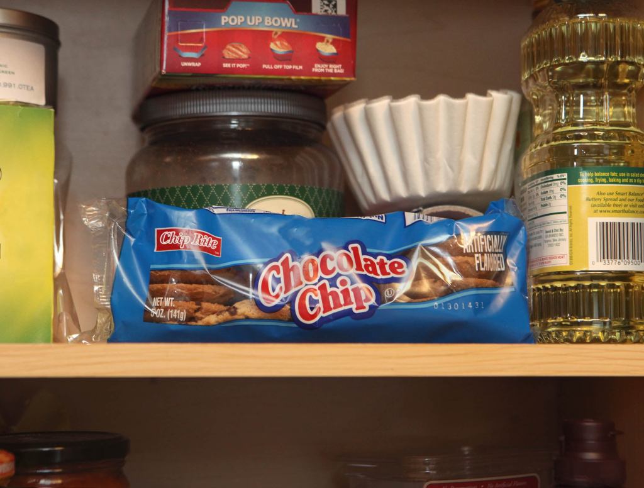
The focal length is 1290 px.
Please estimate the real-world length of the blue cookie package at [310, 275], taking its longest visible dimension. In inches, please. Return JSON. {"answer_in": 9.7}
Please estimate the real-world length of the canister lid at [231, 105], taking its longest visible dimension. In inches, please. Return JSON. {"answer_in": 4.6}
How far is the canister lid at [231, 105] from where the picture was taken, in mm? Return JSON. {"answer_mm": 812}
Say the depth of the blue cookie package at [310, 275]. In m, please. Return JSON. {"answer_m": 0.741}
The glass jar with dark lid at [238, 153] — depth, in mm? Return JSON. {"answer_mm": 816}
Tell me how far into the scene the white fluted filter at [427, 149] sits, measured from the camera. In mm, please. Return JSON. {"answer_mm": 822}
